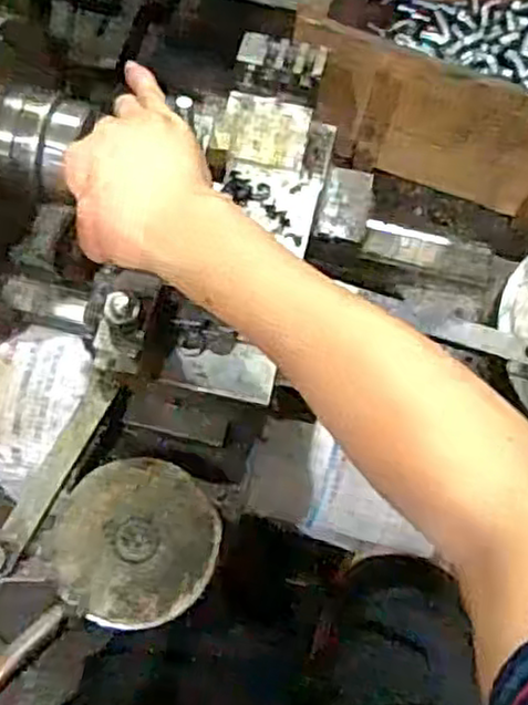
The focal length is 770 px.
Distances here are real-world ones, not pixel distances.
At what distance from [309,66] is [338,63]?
77 millimetres

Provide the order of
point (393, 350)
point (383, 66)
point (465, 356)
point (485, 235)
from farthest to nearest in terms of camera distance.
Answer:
point (485, 235) > point (383, 66) > point (465, 356) > point (393, 350)

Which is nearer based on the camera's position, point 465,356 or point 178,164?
point 178,164

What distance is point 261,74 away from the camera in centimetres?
61.1

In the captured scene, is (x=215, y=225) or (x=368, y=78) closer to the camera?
(x=215, y=225)

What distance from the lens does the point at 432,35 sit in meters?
0.809

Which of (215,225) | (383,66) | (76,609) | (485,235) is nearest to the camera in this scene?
(215,225)

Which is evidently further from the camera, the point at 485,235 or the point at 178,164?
the point at 485,235

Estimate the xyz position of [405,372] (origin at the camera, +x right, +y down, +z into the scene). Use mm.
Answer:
(63, 9, 347)

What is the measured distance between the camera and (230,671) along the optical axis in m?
0.697

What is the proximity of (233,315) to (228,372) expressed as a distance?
0.107 meters

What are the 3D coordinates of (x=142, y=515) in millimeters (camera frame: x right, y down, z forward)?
(-75, 100, 474)

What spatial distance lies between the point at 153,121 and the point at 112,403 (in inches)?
7.36

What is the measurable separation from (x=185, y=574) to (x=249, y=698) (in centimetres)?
27.0

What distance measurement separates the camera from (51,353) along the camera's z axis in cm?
65.9

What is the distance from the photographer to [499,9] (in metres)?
0.802

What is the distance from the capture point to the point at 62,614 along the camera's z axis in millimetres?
453

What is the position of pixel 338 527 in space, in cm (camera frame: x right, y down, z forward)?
(6.2, 14.6, 64.6)

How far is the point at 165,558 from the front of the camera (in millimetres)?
465

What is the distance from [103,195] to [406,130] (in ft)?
1.287

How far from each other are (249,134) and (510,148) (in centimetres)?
25.0

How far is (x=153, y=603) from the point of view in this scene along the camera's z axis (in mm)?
456

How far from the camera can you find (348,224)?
597mm
